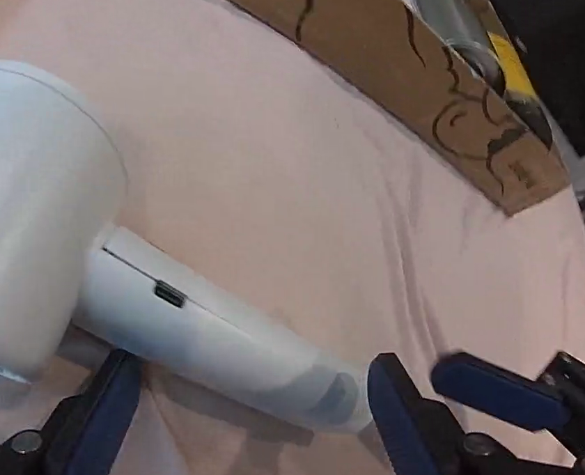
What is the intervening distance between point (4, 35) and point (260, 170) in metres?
0.125

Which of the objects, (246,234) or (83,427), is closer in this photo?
(83,427)

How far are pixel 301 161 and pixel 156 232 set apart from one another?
92mm

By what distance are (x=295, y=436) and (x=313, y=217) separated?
0.326ft

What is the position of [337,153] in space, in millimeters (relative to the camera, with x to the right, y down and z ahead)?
(25, -46, 233)

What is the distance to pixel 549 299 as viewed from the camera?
0.440 meters

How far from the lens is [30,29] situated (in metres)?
0.132

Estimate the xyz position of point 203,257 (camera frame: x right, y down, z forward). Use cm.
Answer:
(-3.3, 0.7, 15.4)

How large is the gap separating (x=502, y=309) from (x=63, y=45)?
0.353m

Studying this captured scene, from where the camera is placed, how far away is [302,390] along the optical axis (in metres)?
0.124

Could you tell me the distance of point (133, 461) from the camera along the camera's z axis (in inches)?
4.30

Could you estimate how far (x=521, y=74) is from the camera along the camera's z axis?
320mm

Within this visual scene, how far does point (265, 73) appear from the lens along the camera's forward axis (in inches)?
8.58

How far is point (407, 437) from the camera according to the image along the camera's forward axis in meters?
0.086

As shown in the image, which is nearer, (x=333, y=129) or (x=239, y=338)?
(x=239, y=338)

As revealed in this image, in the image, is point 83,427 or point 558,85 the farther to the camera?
point 558,85

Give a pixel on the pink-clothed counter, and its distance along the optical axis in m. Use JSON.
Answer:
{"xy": [320, 192], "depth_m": 0.212}

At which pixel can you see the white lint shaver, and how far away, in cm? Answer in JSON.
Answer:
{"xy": [28, 241], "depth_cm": 7.7}

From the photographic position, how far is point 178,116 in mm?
169
